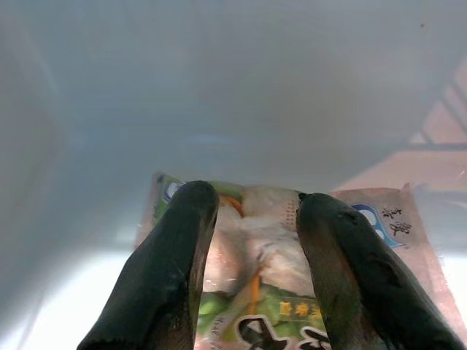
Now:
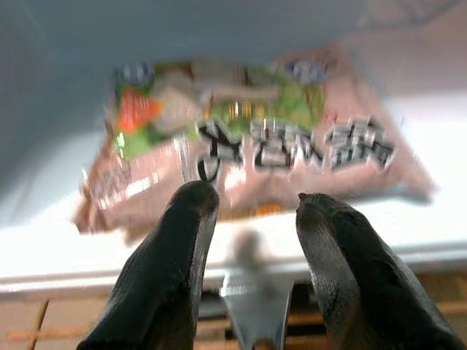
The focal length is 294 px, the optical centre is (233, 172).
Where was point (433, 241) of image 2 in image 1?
out of view
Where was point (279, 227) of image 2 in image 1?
out of view
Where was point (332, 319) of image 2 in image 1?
on the gripper
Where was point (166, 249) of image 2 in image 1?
on the gripper
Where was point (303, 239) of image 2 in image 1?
on the gripper
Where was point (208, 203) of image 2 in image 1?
on the gripper
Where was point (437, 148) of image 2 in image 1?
out of view
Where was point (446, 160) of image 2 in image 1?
out of view
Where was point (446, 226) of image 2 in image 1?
out of view
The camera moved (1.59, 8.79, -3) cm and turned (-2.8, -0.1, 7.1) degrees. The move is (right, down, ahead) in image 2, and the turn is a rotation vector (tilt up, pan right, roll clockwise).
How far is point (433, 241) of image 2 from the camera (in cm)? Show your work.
Match in image 1: out of view, so can't triangulate
Estimated depth ≈ 12.8 cm
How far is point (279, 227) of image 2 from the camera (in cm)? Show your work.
Match in image 1: out of view, so can't triangulate
Estimated depth ≈ 13.7 cm
